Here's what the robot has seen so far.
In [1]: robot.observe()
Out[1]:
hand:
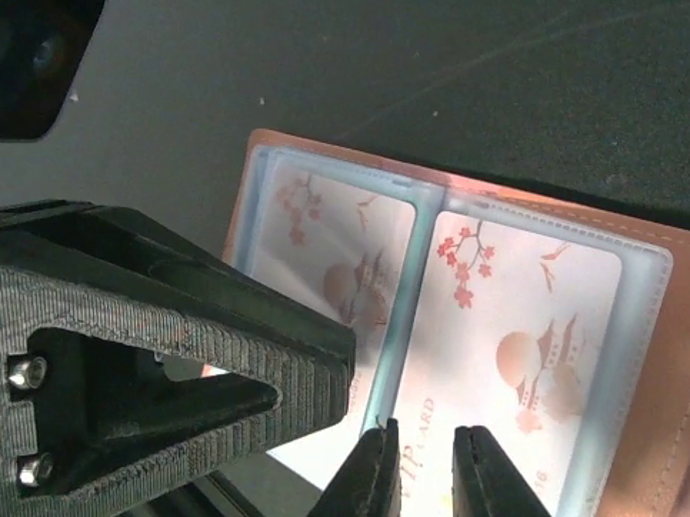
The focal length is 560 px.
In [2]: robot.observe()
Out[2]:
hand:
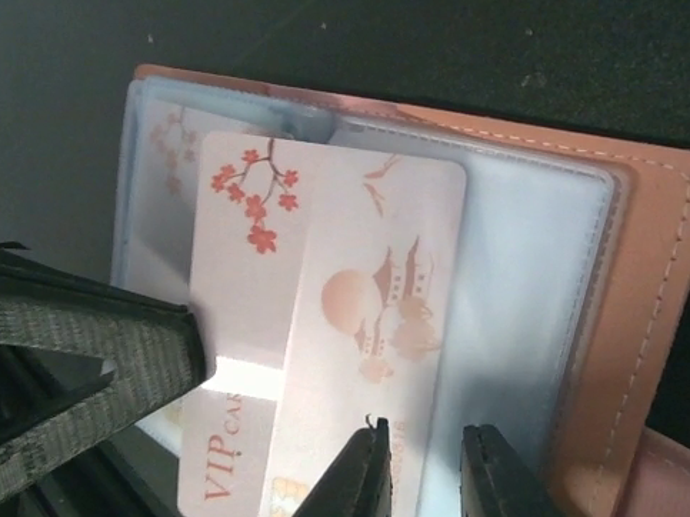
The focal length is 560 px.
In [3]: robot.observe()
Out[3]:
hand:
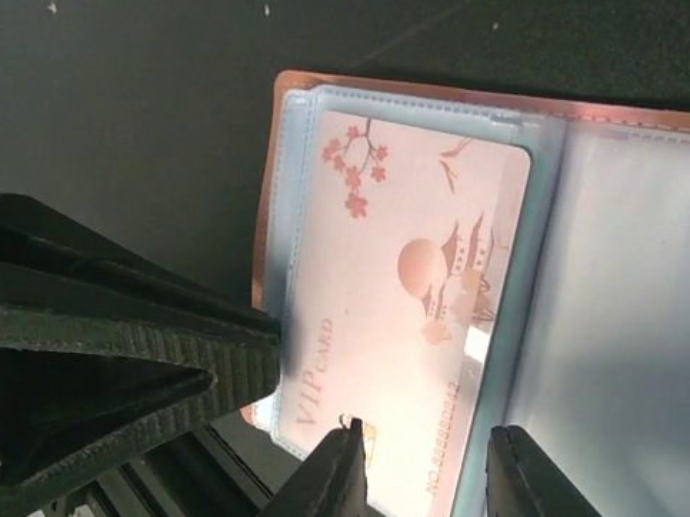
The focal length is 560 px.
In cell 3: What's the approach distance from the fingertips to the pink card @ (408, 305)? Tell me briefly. The pink card @ (408, 305): 1.3 in.
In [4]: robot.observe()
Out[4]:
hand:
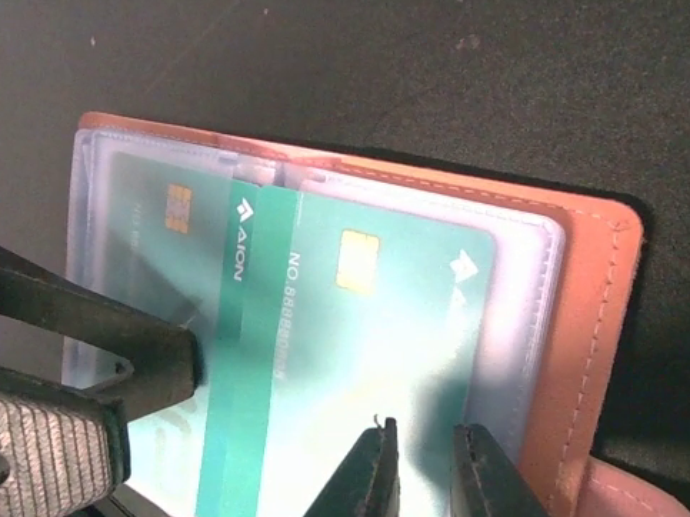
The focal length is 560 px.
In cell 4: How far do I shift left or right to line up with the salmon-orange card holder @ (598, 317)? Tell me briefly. Estimate: 1.0 in to the right.
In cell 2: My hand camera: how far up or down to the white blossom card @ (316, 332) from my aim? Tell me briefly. Around 0.5 in up, I think.
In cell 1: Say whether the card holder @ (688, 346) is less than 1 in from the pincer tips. no
